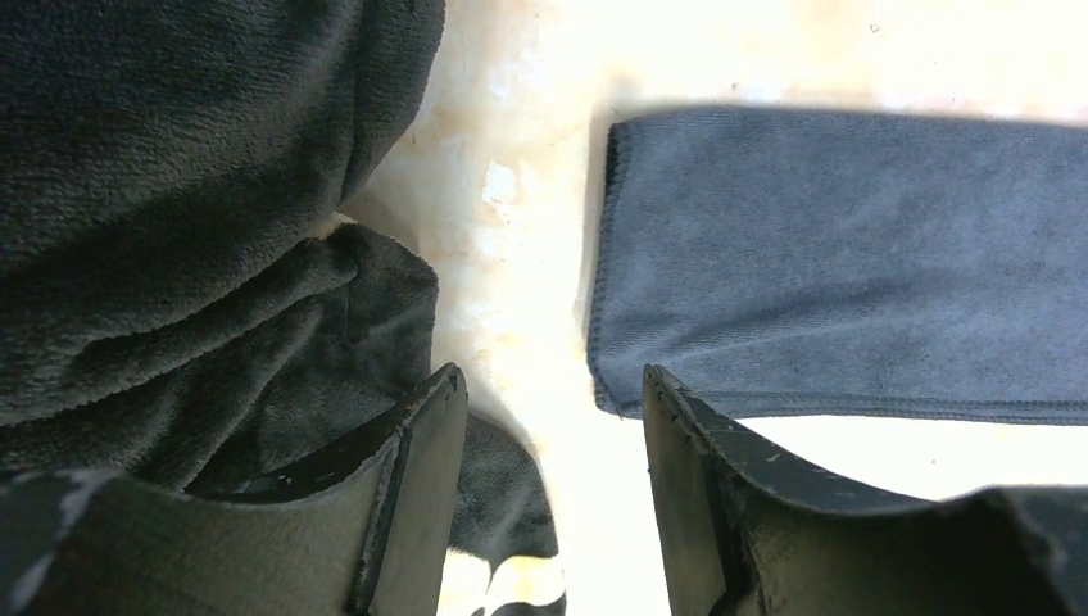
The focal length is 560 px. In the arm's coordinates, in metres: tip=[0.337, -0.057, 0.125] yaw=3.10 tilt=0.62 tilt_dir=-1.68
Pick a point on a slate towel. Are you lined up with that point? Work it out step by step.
Slate towel: pixel (844, 257)
Going straight down, the gripper lands at: (541, 291)
Gap right in the image ≈ 0.144 m
Gap up in the image ≈ 0.015 m
Image right, in the arm's axes = (cos(yaw), sin(yaw)) = (cos(3.10), sin(3.10)) = (-0.999, 0.042)
Image up, in the arm's axes = (-sin(yaw), cos(yaw)) = (-0.042, -0.999)
Move = gap right × image right + gap up × image up = 0.144 × (-0.999, 0.042) + 0.015 × (-0.042, -0.999) = (-0.144, -0.009) m
Goal = tip + move = (0.337, -0.057) + (-0.144, -0.009) = (0.193, -0.066) m
Length of the move = √((-0.144)² + (-0.009)²) = 0.144 m
Lined up (within 0.02 m)? 0.144 ≥ 0.02, so no
